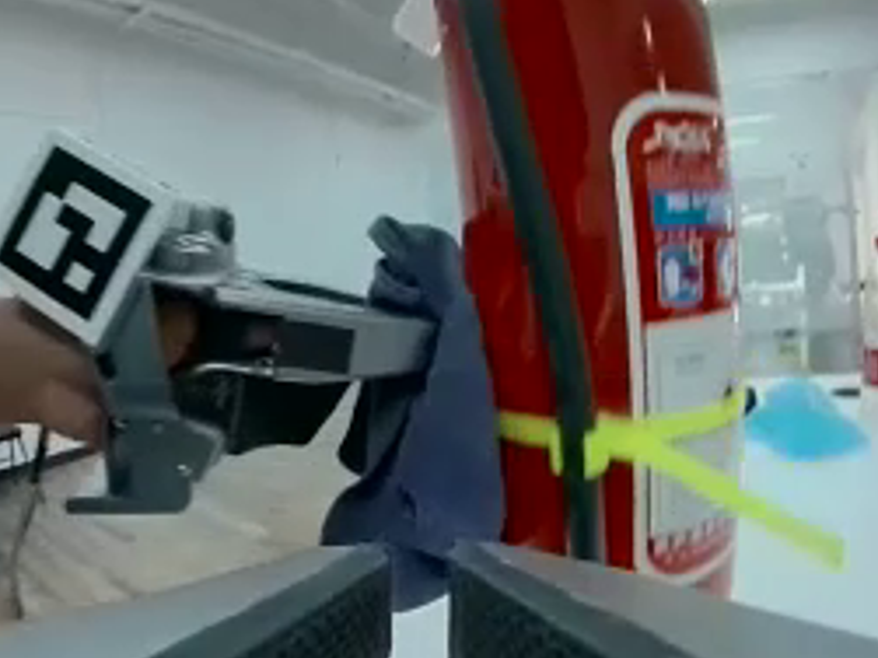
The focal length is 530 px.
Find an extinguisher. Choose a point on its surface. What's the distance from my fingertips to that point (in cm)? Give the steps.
Where the fingertips would meet: pixel (390, 532), depth ≈ 10.7 cm
Extinguisher: pixel (575, 29), depth ≈ 18.6 cm
Ahead = object depth − fingertip depth = 18.6 − 10.7 = 7.9 cm
Right of the fingertips ≈ 6.5 cm
Down from the fingertips ≈ -15.0 cm
Distance = √(ahead² + right² + down²) = √(7.9² + 6.5² + (-15.0)²) = 18.2 cm
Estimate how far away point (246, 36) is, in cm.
369.6
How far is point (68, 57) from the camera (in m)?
2.90
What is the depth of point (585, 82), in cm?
18.6
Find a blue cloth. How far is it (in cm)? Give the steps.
Pixel: (418, 446)
Edges: (357, 407), (495, 429)
Span in pixels = √((495 − 357)² + (429 − 407)²) = 140 px
Actual span ≈ 6.3 cm
Distance = focal length × actual span / span in pixels = 530 × 6.3 / 140 = 23.9 cm
